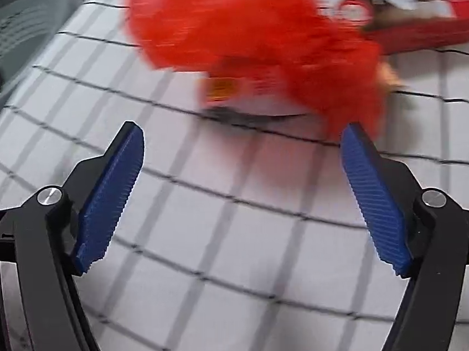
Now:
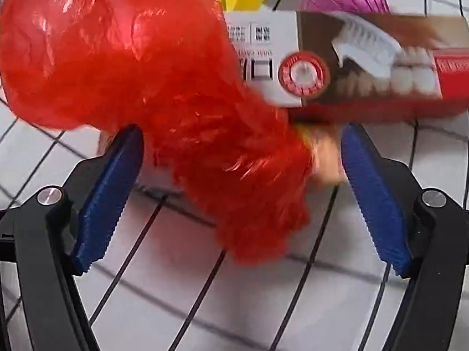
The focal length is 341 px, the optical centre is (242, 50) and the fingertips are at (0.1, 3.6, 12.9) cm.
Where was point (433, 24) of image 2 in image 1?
out of view
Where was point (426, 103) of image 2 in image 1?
[446, 23]
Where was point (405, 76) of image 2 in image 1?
[426, 7]
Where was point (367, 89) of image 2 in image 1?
[400, 18]
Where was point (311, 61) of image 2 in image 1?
[356, 3]
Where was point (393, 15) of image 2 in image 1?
out of view
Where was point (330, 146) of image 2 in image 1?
[382, 63]
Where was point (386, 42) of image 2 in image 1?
out of view
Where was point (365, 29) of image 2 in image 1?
out of view
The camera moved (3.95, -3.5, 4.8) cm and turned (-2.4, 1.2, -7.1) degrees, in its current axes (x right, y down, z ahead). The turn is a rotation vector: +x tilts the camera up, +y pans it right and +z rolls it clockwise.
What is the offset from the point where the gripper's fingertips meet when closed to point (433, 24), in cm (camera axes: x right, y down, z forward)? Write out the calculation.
Match in image 1: out of view, so can't triangulate
Depth ≈ 16.8 cm
Right of the camera ≈ 10.6 cm
Down from the camera ≈ -1.4 cm
Offset = (right, down, depth) - fingertips = (10.6, -1.4, 16.8) - (0.1, 3.6, 12.9) = (10.5, -5.0, 3.9) cm
Between the fingers? no
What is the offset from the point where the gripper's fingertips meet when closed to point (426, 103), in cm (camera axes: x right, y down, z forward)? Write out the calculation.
Match in image 1: (446, 23)
Lens distortion: too large to triangulate
Depth ≈ 15.2 cm
Right of the camera ≈ 9.3 cm
Down from the camera ≈ 2.7 cm
Offset = (right, down, depth) - fingertips = (9.3, 2.7, 15.2) - (0.1, 3.6, 12.9) = (9.2, -0.9, 2.3) cm
Between the fingers? no
